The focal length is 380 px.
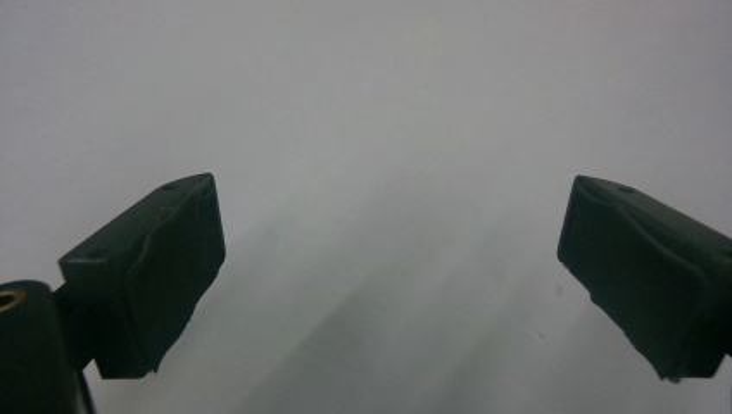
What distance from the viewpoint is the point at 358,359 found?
0.118 m

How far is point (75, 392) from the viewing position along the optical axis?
1.99 inches

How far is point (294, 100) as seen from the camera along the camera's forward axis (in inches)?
7.54

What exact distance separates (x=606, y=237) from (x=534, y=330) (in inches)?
2.17

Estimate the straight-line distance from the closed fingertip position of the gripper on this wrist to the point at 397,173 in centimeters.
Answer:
5.4

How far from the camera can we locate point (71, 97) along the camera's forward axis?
0.668 ft

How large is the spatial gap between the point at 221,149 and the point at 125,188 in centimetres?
4.4

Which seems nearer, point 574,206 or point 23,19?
point 574,206

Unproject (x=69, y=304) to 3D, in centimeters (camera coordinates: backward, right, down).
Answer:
(-6.1, -4.9, 1.6)

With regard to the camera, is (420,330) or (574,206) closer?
(574,206)

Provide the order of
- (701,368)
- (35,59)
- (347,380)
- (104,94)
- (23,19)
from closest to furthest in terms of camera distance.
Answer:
(701,368), (347,380), (104,94), (35,59), (23,19)

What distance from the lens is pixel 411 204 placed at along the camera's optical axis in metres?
0.151

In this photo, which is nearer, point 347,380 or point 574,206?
point 574,206

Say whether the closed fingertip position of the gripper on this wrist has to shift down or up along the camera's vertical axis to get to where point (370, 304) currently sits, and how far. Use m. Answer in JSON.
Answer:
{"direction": "down", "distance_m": 0.038}

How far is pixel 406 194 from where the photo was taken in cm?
15.4

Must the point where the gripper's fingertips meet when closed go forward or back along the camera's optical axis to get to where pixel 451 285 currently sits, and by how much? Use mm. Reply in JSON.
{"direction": "forward", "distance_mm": 23}

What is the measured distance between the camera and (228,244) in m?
0.145

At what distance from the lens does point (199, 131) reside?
0.596 ft

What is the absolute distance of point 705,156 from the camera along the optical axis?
0.155 m

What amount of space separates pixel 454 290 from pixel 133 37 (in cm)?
25.0

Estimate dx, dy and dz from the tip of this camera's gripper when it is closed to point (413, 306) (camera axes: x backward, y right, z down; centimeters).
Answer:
(-1.9, 1.1, 3.8)

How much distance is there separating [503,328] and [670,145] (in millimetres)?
115

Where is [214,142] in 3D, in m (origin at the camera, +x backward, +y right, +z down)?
(-0.177, -0.072, -0.031)

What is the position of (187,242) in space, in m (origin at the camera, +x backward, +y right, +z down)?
(-0.078, -0.037, 0.007)

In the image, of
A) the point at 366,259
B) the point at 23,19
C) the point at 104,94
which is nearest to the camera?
the point at 366,259

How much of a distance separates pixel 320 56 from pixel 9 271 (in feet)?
0.562

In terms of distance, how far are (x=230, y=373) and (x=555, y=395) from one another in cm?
9.9
